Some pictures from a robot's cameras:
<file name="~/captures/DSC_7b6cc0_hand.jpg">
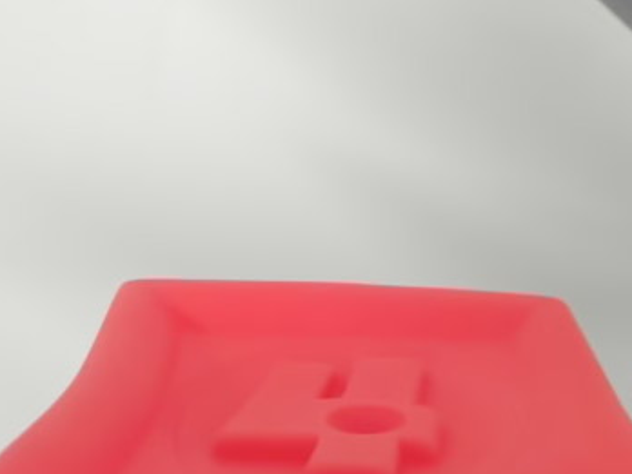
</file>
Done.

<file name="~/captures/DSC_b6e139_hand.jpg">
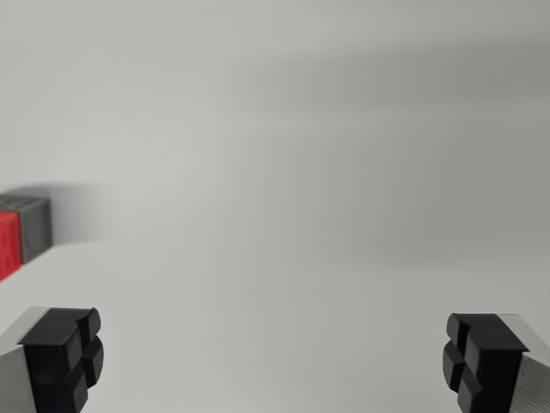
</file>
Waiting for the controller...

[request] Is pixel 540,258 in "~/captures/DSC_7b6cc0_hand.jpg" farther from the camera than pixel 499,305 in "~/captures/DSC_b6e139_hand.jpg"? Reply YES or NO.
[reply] NO
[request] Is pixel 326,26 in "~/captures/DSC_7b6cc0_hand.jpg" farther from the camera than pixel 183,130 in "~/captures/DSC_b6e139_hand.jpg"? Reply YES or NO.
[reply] NO
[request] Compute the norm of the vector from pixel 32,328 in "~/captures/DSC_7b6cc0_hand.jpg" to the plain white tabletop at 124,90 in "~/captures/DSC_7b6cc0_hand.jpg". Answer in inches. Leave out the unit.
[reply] 2.8
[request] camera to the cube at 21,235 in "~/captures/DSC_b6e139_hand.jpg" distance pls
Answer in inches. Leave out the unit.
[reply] 15.7
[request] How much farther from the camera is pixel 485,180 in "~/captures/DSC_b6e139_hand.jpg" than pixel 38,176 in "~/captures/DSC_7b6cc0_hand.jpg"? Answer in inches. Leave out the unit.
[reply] 7.3
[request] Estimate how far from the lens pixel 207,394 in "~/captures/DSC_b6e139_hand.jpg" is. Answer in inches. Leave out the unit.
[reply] 19.5
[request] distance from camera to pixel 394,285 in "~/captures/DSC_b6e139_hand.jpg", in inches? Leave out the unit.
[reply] 18.2
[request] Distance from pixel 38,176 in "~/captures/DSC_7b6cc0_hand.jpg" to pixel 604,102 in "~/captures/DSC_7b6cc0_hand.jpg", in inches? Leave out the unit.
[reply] 5.9
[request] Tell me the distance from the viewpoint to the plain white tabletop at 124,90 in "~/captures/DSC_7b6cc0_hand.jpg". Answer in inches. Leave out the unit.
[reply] 9.6
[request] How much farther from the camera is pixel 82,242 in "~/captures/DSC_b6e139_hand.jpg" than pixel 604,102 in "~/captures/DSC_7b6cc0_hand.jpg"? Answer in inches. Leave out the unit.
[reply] 8.6
